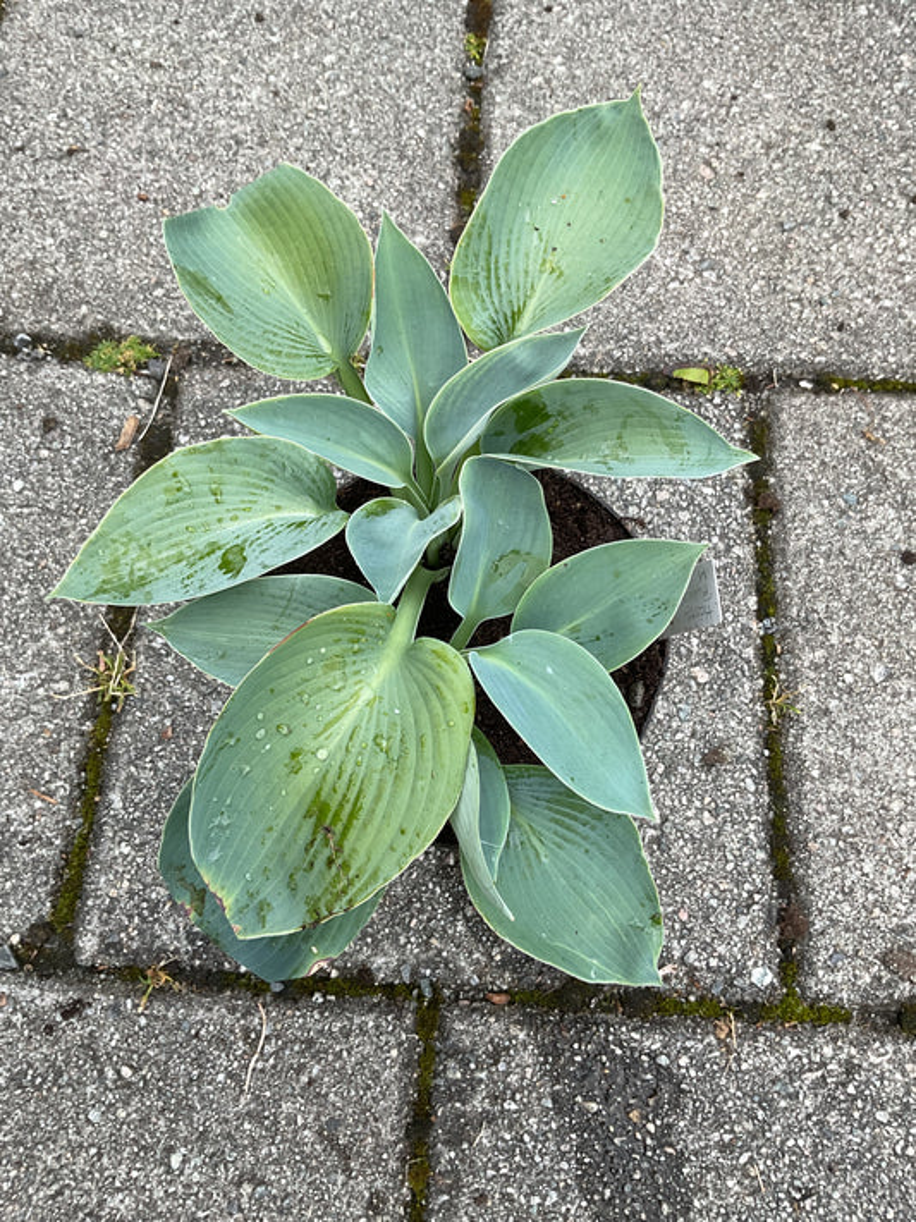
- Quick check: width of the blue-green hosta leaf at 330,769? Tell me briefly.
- Looks like 0.13 m.
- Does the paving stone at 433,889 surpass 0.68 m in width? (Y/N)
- N
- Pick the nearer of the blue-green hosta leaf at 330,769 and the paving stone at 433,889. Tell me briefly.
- The blue-green hosta leaf, by the look of it.
